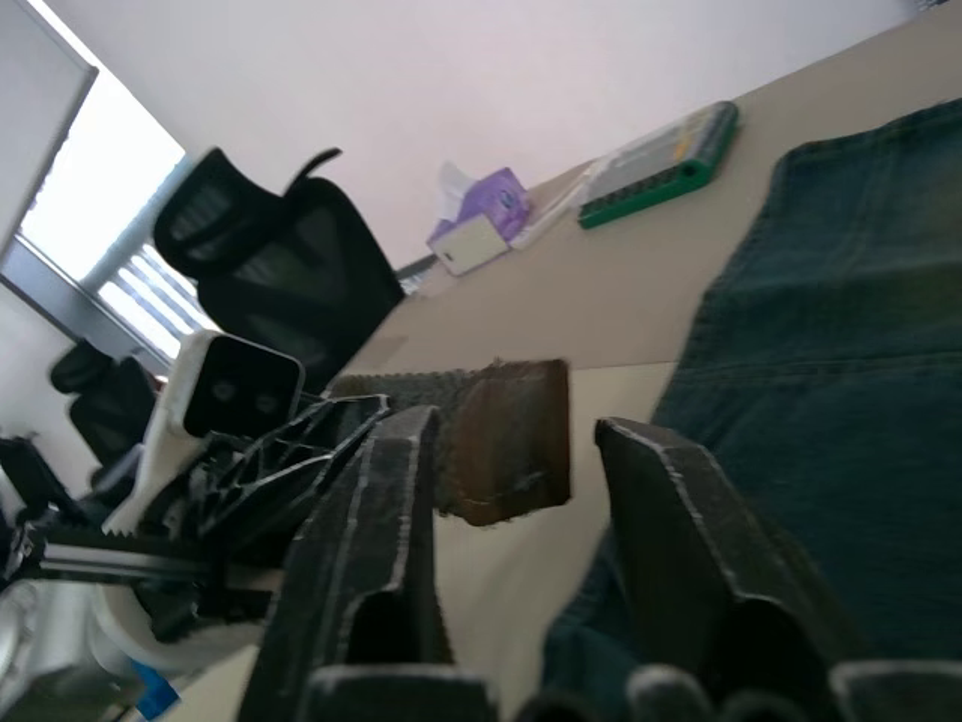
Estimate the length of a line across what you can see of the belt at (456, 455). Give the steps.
Real span ≈ 3.4 cm
Edge pixels: (449, 371), (462, 518)
Apparent span = √((462 − 449)² + (518 − 371)²) = 148 px
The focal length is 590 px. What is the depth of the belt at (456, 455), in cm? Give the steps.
Distance = focal length × real span ÷ apparent span = 590 × 3.4 ÷ 148 = 13.6 cm
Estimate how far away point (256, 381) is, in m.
0.222
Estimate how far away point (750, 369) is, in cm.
29.2
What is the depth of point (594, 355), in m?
0.406
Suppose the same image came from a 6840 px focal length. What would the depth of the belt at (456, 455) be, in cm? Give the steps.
Distance = focal length × real span ÷ apparent span = 6840 × 3.4 ÷ 148 = 157.1 cm
